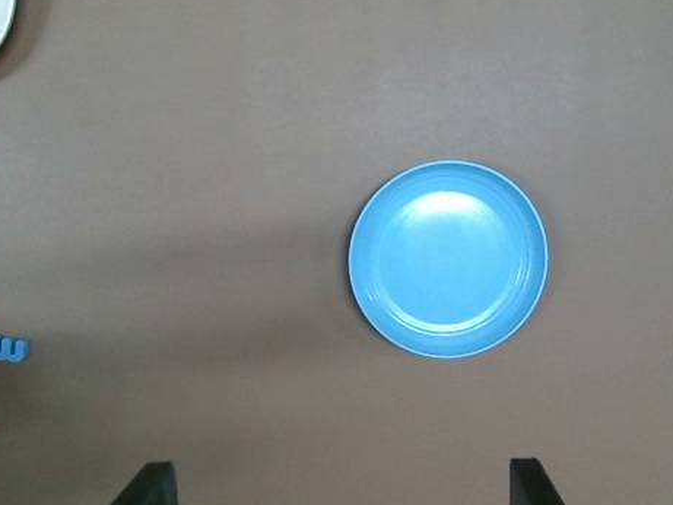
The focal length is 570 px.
(1) What's the z-distance of the point at (288, 288) from the camera? Answer in m.
Solution: The depth is 0.583m.
(2) What's the 3D distance the point at (259, 172) to the point at (205, 209)? Answer in m.
Solution: Around 0.065m, point to point.
(3) What is the depth value of the point at (205, 209)? Answer in m.
Solution: That's 0.576m.
(4) Report the depth value at the point at (644, 28). Answer in m.
Solution: Close to 0.529m.
(5) Work out how far the point at (281, 412) is from the camera's viewpoint. Answer in m.
Solution: The camera is 0.603m from the point at (281, 412).
(6) Please tell me the depth of the point at (514, 353) as seen from the camera. Answer in m.
Solution: 0.581m from the camera.
